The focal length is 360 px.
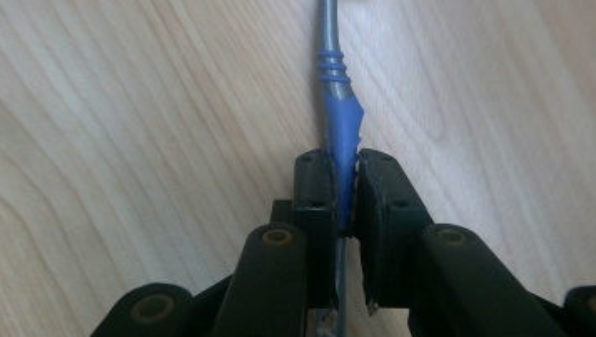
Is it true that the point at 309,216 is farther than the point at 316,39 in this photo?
No

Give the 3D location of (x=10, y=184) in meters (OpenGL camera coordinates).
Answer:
(-0.089, -0.005, -0.115)

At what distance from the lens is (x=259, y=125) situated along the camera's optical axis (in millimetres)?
113

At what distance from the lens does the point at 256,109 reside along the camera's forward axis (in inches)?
4.46

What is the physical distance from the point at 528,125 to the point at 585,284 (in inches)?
2.13

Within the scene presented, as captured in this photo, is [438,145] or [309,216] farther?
[438,145]

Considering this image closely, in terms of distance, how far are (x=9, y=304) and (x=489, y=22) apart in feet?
0.573

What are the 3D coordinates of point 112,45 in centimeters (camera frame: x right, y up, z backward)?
(-5.8, 3.8, -11.4)

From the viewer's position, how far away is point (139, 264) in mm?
114

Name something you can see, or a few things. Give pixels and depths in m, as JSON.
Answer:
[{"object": "brush handle", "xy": [339, 127], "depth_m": 0.093}]

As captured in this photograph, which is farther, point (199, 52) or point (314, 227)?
point (199, 52)

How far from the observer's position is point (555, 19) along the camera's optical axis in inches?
4.40

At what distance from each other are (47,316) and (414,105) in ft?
0.435

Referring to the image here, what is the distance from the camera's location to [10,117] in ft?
0.376

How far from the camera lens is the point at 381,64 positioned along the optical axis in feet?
0.370

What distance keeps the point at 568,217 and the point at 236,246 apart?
106 mm

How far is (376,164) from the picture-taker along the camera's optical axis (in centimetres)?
9.0

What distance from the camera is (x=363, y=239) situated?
87 mm
